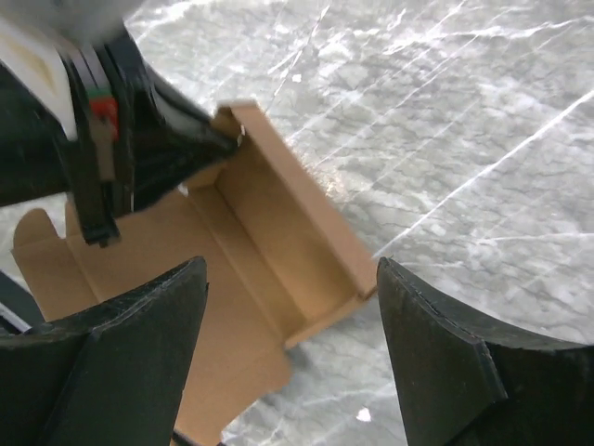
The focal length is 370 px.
Looking through the camera, pixel <117, 127> is about 13 centimetres away.
Looking through the camera, pixel <308, 197> is about 19 centimetres away.
Looking through the camera, pixel <287, 289> is about 25 centimetres away.
Looking through the camera, pixel <296, 327> is about 25 centimetres away.
Looking through the camera, pixel <291, 238> is about 24 centimetres away.
